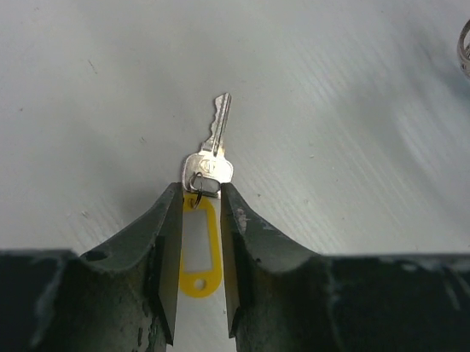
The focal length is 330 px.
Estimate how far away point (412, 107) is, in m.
0.181
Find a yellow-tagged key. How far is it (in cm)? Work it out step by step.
Pixel: (201, 273)
Edges: (199, 297), (205, 197)
Span in pixels = √((205 - 199)² + (297 - 197)²) = 100 px
Physical span ≈ 4.7 cm
Distance = focal length × physical span / span in pixels = 330 × 4.7 / 100 = 15.5 cm
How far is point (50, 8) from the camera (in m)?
0.162
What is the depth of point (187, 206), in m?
0.160
